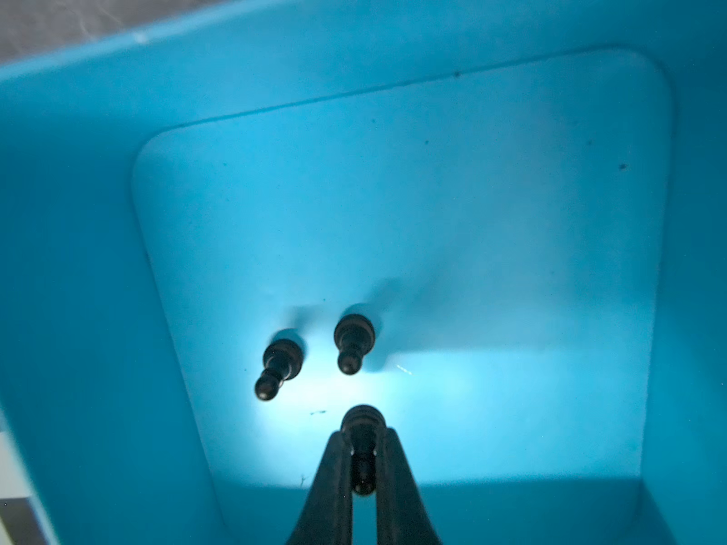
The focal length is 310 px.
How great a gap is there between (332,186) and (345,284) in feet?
0.109

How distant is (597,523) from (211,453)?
169mm

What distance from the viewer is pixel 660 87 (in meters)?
0.092

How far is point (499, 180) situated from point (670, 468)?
11.3 centimetres

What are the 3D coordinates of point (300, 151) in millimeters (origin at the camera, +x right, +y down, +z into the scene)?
(-22, -39, 104)

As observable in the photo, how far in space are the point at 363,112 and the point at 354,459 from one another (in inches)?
3.92

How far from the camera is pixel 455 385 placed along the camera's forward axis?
121 mm

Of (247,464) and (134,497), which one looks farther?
(247,464)

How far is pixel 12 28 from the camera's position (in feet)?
0.339

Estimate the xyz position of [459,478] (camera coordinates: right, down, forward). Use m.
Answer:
(0.041, 0.082, 0.131)

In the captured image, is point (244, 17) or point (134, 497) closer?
point (244, 17)

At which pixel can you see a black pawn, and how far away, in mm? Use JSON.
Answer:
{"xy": [362, 423], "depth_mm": 97}

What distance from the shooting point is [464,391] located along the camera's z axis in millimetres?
122

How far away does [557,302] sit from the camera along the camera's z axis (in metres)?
0.110

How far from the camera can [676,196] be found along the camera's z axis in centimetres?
9.6

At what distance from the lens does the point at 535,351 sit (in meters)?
0.115

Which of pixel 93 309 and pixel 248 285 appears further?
pixel 248 285

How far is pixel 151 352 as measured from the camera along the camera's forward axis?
11.3 cm
